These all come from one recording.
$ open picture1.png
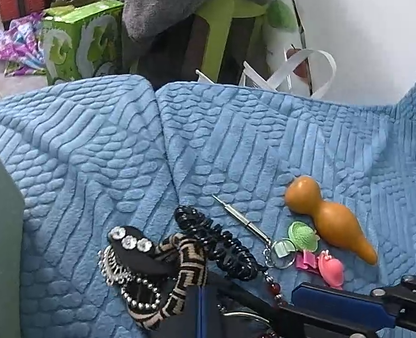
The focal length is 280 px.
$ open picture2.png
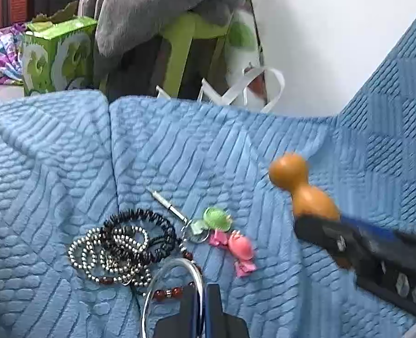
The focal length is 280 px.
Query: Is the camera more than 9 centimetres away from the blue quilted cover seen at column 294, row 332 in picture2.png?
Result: yep
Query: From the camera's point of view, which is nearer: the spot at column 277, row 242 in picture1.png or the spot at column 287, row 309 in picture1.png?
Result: the spot at column 287, row 309 in picture1.png
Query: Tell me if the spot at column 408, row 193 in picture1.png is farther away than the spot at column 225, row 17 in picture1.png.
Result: nope
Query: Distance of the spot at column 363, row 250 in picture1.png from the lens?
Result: about 17.3 centimetres
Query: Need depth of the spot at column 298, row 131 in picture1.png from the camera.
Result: about 26.6 centimetres
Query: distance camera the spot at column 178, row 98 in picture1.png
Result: about 24.9 centimetres
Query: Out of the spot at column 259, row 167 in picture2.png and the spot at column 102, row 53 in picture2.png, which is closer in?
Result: the spot at column 259, row 167 in picture2.png
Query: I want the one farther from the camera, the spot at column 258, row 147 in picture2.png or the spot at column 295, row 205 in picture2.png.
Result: the spot at column 258, row 147 in picture2.png
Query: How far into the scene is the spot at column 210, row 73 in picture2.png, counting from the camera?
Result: about 79.9 centimetres
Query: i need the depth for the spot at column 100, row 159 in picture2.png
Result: about 23.4 centimetres
